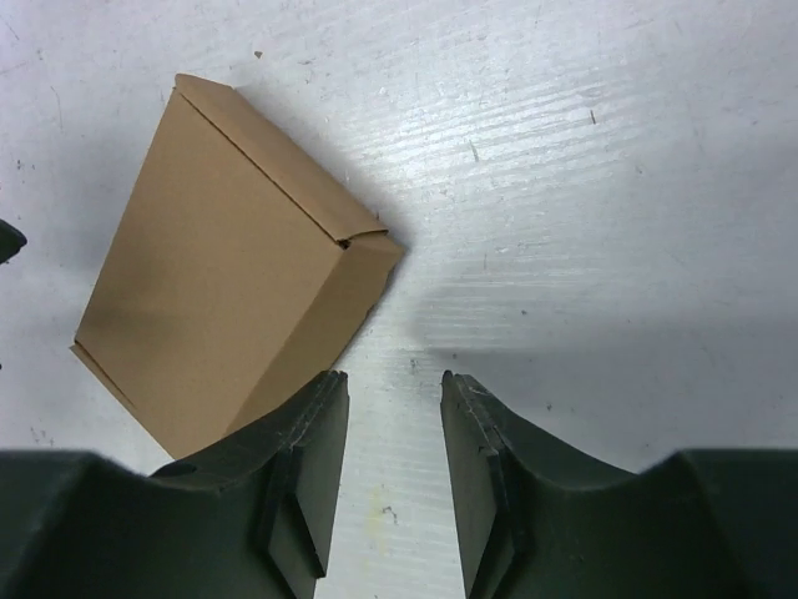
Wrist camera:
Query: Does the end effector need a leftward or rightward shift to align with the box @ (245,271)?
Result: left
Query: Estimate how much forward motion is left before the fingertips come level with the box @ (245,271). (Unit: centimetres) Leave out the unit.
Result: 2.8
